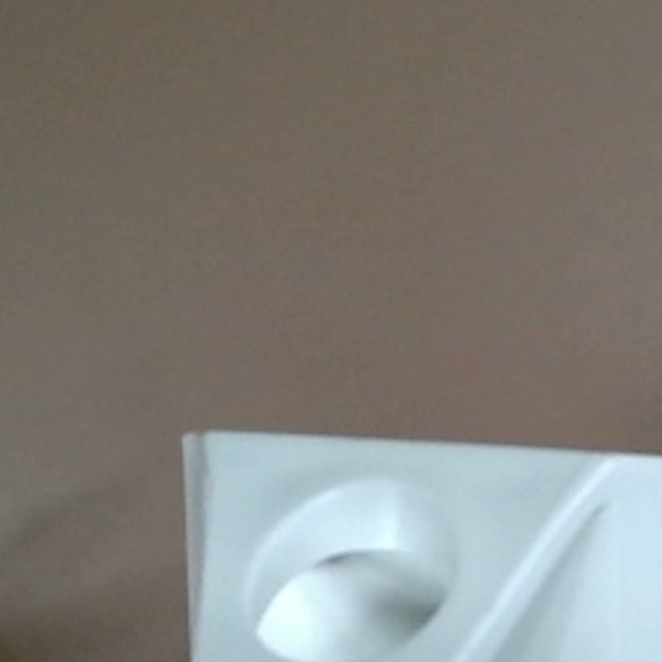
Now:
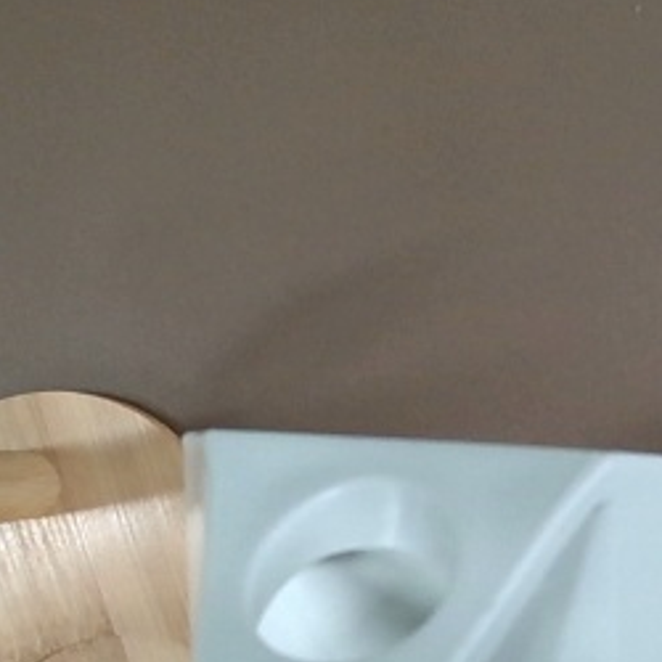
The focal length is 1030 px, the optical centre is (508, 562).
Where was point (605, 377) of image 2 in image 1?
hidden
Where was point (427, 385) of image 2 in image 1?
[142, 584]
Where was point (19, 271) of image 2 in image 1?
out of view
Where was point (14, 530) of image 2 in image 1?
out of view
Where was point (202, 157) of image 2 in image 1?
out of view
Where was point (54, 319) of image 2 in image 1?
out of view
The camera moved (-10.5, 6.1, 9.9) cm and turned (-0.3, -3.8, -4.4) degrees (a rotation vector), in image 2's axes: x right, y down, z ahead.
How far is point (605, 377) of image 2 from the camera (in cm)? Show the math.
In image 1: hidden, so can't triangulate
Depth: about 37.6 cm
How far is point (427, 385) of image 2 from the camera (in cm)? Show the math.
In image 1: (142, 584)
Lens distortion: small
Corrected for the turn = (142, 584) rotated by (0.3, 3.8, 4.4) degrees = (217, 553)
Parallax in x = 217 - 427 = -210 px
Pixels from centre = 217 - 508 = -291 px
Depth = (focal length * move right - pixels from centre * move ahead) / parallax = (1030 * (-10.5) - (-291) * 9.9) / (-210) = (-10815 - (-2880.9)) / (-210) = -7934.1 / (-210) = 37.8 cm
